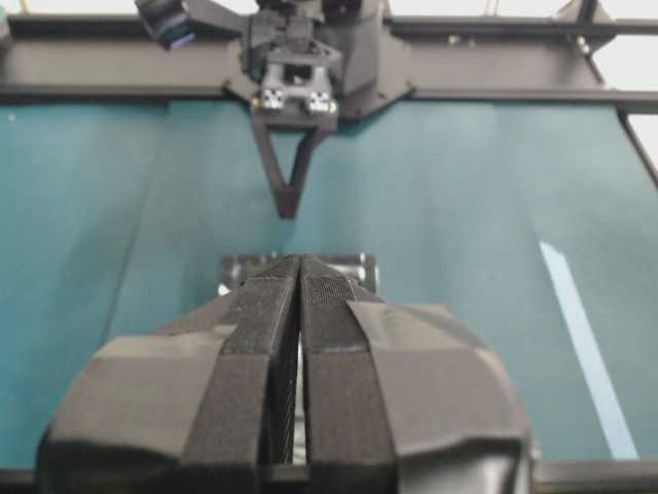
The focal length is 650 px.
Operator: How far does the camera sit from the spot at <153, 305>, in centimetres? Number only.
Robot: 48.0
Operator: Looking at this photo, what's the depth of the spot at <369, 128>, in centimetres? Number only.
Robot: 65.2
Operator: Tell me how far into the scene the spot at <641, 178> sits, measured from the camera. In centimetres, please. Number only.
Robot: 59.5
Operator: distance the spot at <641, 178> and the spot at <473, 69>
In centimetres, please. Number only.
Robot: 23.1
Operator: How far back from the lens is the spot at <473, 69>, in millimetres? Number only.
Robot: 737
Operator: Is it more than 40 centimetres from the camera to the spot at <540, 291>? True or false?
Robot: True
